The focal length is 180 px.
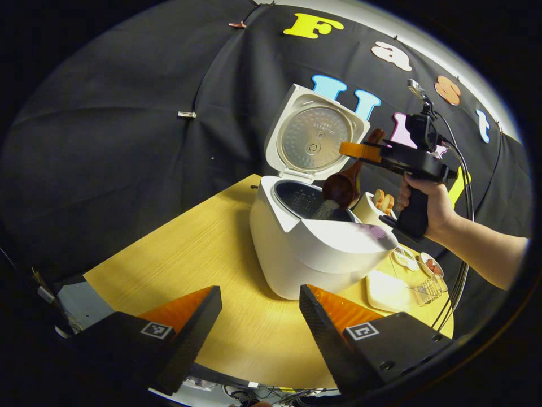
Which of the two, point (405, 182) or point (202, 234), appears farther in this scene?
point (202, 234)

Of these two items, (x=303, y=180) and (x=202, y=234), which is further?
(x=303, y=180)

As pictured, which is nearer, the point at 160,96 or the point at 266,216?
the point at 266,216

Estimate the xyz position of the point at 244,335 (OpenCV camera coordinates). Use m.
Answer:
(-0.038, 0.239, 0.213)

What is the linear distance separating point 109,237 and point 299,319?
0.858m

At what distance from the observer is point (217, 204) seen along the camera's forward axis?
520mm

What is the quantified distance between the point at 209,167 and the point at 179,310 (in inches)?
34.12

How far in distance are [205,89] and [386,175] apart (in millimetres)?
966

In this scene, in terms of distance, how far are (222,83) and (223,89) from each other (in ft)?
0.123

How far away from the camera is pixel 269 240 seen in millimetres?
314

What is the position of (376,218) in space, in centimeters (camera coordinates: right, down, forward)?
(33.7, 5.1, 50.2)

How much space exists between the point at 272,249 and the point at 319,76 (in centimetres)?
83.8

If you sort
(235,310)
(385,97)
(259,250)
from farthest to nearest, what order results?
(385,97)
(259,250)
(235,310)

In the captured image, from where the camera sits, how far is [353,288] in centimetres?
38.2

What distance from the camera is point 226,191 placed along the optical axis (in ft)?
2.000

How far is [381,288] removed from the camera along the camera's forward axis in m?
0.378

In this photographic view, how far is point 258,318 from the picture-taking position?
0.824 feet

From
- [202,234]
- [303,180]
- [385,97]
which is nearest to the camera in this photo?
[202,234]

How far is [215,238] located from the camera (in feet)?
1.297

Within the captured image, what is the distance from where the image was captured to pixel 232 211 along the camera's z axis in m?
0.518

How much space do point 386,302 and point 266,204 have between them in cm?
41.9

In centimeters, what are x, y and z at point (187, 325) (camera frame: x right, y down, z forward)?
(-4.7, 8.2, 7.4)

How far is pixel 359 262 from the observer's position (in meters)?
0.235
